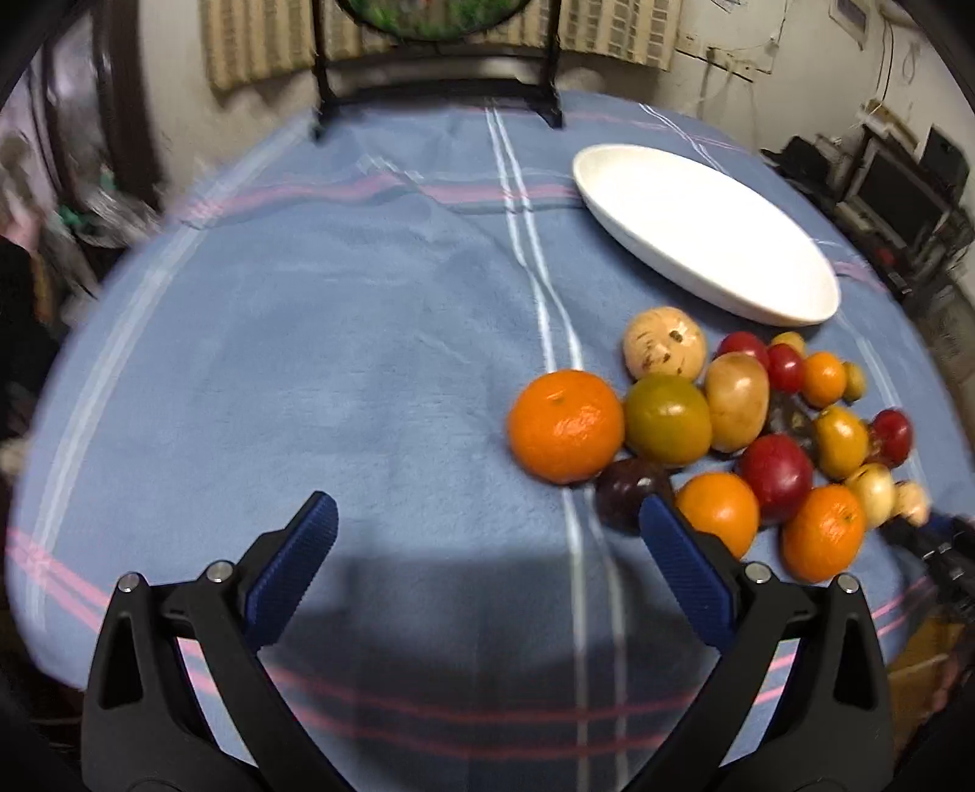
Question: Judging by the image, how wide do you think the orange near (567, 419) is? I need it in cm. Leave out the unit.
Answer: 4.3

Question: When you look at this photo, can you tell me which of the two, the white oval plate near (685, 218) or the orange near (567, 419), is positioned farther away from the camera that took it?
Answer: white oval plate

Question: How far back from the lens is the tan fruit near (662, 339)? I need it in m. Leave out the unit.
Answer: 0.156

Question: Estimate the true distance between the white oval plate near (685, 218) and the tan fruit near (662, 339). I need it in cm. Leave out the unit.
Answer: 20.5

